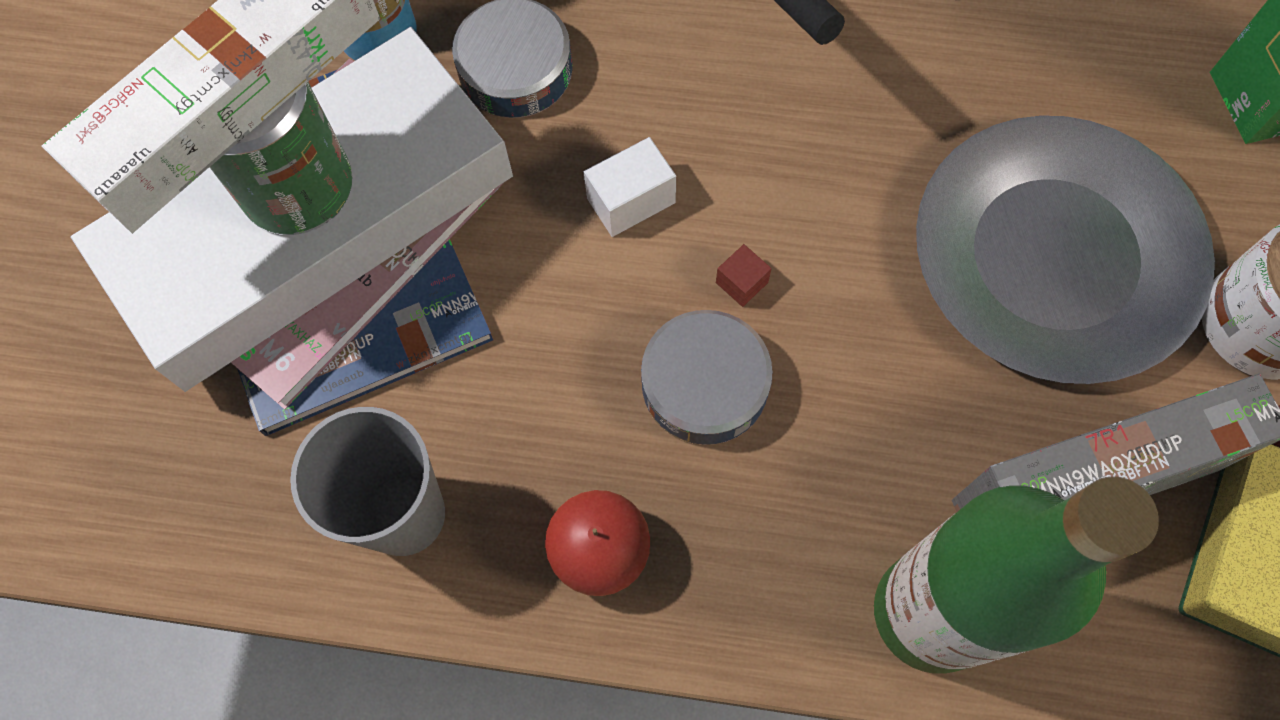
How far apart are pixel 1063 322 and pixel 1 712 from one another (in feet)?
4.365

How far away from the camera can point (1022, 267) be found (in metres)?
0.783

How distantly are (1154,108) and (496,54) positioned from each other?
482mm

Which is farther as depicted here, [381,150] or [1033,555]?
[381,150]

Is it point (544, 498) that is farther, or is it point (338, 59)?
point (338, 59)

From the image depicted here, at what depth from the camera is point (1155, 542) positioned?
0.723 metres

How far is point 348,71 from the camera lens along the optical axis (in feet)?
2.488

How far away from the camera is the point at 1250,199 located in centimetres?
80.2

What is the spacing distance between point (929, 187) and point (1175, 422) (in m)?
0.233

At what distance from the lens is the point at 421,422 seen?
757mm

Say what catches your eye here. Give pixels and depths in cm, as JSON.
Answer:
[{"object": "box", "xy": [264, 280], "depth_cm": 70.8}, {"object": "can", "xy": [706, 377], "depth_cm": 72.7}]

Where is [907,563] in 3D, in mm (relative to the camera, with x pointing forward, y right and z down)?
(629, 149, 113)

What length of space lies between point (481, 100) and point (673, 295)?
20.1cm

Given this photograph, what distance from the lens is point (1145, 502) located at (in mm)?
428

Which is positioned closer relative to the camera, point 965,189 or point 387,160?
point 387,160

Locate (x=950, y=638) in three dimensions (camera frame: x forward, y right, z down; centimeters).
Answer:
(57.8, 15.9, 14.3)

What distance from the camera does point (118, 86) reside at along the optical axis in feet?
1.911

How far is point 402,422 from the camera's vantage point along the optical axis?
63.7 cm
